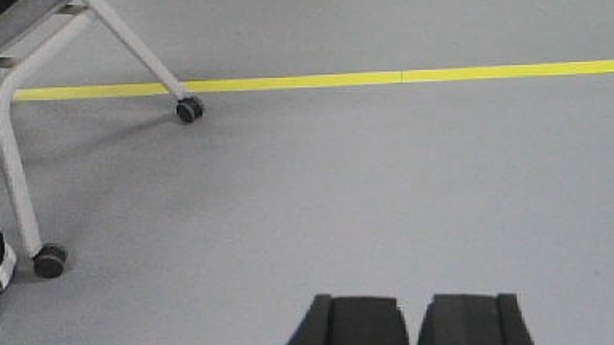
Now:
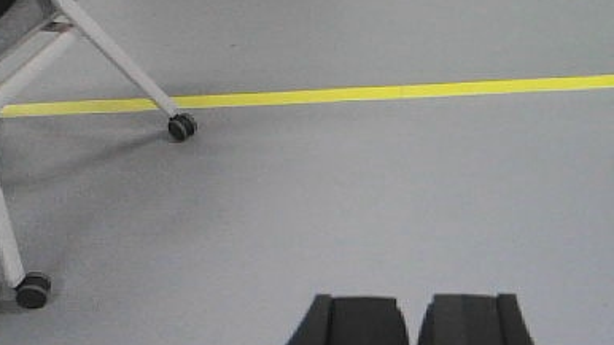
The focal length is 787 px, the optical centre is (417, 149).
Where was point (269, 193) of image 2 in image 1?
[275, 171]
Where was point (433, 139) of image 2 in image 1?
[432, 120]
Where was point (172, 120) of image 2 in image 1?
[181, 102]
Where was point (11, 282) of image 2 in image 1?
[30, 252]
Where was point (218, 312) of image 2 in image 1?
[228, 281]
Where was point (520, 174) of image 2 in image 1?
[516, 153]
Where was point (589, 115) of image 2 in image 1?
[582, 98]
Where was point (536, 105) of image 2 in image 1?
[532, 89]
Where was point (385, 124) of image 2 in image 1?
[386, 107]
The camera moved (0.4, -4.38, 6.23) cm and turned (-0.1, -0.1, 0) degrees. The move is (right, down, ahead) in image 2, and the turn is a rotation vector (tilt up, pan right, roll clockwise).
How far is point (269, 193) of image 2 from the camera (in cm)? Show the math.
Same point in image 1: (275, 171)
Lens distortion: small
Without the rotation = (275, 171) rotated by (0.1, 0.1, 0) degrees = (276, 170)
Disparity in y = 170 - 193 = -23 px
Pixels from centre = 170 - 149 = 21 px
Depth = (focal length * move down - pixels from centre * move ahead) / disparity = (787 * (-4.38) - 21 * 6.23) / (-23) = (-3447.06 - 130.83) / (-23) = -3577.89 / (-23) = 155.6 cm
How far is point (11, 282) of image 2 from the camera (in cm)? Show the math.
Same point in image 1: (30, 252)
Lens distortion: small
Without the rotation = (30, 252) rotated by (0.1, 0.1, 0) degrees = (32, 251)
Disparity in y = 251 - 282 = -31 px
Pixels from centre = 251 - 149 = 102 px
Depth = (focal length * move down - pixels from centre * move ahead) / disparity = (787 * (-4.38) - 102 * 6.23) / (-31) = (-3447.06 - 635.46) / (-31) = -4082.52 / (-31) = 131.7 cm
